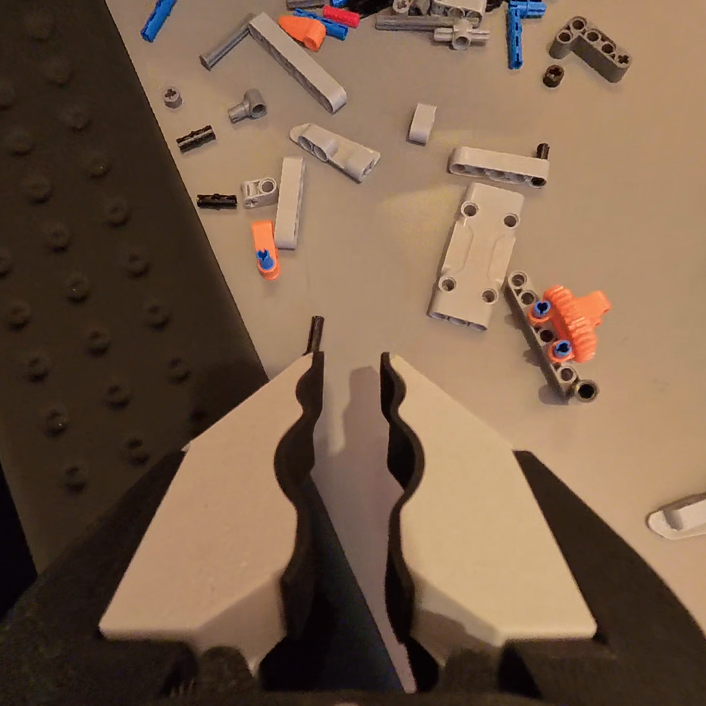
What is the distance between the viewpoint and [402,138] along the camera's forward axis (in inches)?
8.38

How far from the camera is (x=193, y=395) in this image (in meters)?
0.169

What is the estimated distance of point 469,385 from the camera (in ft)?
0.609

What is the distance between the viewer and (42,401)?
169mm

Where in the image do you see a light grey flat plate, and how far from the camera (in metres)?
(476,256), 0.191 metres

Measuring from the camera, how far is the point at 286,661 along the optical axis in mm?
145

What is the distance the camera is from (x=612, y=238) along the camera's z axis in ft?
0.652

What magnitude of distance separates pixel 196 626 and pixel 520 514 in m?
0.053

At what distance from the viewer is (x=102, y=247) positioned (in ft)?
0.601

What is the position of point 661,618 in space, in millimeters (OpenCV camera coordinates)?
(42, 36, 62)

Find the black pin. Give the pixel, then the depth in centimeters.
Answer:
(315,332), 18.7 centimeters

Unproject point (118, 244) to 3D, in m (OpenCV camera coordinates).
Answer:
(-0.088, -0.039, 0.184)

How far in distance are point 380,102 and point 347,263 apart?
7.4 cm

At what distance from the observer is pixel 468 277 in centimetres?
18.9

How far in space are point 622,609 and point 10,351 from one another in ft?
0.652

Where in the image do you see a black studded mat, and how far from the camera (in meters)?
(27, 203), 0.188 meters
